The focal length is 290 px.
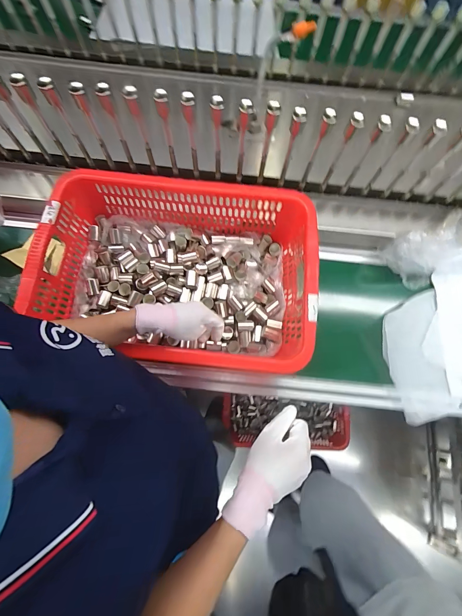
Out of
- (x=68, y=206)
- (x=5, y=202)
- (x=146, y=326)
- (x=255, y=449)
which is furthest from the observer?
(x=5, y=202)

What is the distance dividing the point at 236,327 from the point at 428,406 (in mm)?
456

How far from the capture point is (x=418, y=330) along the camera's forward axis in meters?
0.693

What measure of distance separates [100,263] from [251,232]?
35.4 cm

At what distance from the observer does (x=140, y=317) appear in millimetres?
451

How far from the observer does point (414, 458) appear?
1430 millimetres

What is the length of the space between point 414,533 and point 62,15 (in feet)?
7.221

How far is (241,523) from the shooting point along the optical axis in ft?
1.106

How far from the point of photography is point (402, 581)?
519 mm

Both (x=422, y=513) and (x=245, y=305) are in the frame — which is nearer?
(x=245, y=305)

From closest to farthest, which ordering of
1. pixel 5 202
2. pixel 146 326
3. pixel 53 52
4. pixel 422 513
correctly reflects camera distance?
pixel 146 326 → pixel 5 202 → pixel 53 52 → pixel 422 513

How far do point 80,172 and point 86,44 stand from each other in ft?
1.653

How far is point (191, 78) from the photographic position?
2.705 ft

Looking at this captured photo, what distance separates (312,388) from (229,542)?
379mm

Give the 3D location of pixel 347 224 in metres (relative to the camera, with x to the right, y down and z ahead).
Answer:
(0.284, -0.203, 0.706)

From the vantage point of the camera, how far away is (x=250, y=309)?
0.647 m

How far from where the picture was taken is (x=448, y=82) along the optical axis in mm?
785

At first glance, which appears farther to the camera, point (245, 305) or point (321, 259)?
point (321, 259)

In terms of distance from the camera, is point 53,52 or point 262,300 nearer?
point 262,300

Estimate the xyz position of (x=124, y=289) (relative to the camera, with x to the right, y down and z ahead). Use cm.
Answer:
(-23.4, -4.1, 63.6)

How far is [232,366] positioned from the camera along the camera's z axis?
1.597ft

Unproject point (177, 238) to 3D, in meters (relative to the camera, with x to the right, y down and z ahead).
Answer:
(-0.124, -0.162, 0.677)

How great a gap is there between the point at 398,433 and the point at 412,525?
411mm
